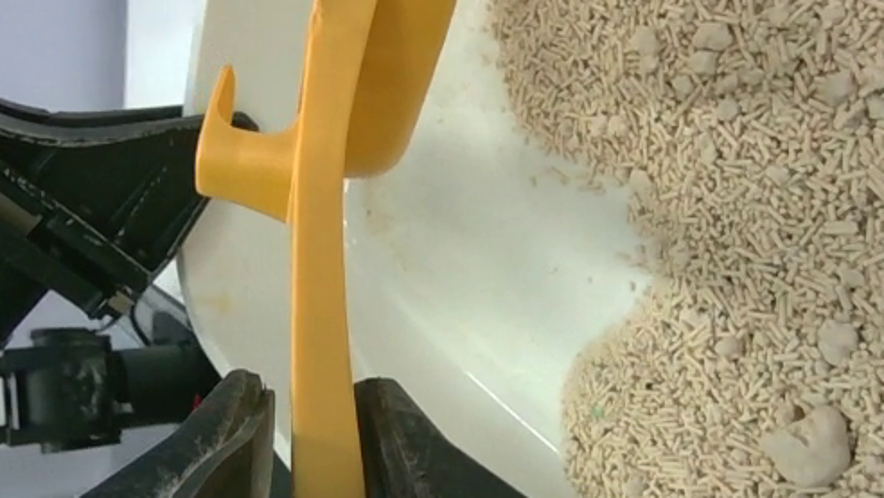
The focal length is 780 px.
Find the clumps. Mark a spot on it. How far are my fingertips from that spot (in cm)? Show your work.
Where the fingertips would meet: at (310, 380), depth: about 14.9 cm
Clumps: at (811, 443), depth: about 20.5 cm
Ahead = object depth - fingertip depth = 20.5 - 14.9 = 5.6 cm
Right of the fingertips: about 13.1 cm
Down from the fingertips: about 2.4 cm
Straight-line distance = sqrt(ahead^2 + right^2 + down^2) = sqrt(5.6^2 + 13.1^2 + 2.4^2) = 14.4 cm
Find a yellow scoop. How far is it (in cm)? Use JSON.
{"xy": [387, 17], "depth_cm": 16.1}
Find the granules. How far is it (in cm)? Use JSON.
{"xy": [829, 71], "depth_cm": 19.5}
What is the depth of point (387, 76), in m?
0.17
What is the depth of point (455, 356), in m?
0.35
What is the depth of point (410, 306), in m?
0.37
